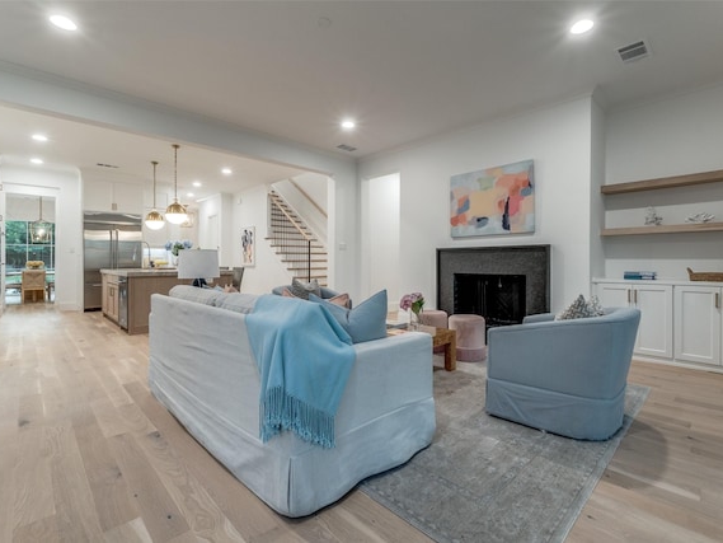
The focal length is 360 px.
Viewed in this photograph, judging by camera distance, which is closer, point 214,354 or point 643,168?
point 214,354

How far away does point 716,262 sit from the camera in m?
3.65

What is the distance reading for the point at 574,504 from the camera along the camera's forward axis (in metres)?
1.58

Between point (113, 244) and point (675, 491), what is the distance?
30.6 ft

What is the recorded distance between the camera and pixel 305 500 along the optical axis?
1.51 m

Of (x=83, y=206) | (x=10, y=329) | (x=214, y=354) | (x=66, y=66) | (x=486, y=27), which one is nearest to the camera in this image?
(x=214, y=354)

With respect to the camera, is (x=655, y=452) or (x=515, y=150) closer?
(x=655, y=452)

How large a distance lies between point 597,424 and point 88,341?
558 centimetres

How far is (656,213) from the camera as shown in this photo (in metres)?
3.96

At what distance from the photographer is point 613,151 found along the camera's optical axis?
4227 millimetres

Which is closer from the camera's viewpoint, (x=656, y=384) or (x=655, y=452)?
(x=655, y=452)

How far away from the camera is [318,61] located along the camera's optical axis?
131 inches

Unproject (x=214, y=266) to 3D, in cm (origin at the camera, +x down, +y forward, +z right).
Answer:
(-5, 362, -145)

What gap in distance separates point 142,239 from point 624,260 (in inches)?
369

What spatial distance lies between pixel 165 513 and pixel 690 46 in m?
4.90

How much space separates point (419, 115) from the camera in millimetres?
4511

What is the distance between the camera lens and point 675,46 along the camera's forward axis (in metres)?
3.04

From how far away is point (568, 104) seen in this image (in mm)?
3993

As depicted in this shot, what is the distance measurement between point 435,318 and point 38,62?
4.50 metres

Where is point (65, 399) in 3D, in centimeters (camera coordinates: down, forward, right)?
(97, 281, -224)

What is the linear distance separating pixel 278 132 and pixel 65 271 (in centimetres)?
620

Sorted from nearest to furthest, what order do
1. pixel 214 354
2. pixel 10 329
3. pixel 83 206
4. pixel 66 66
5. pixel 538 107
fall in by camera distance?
pixel 214 354 → pixel 66 66 → pixel 538 107 → pixel 10 329 → pixel 83 206

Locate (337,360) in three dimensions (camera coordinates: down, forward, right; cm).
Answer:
(38, 157, -10)
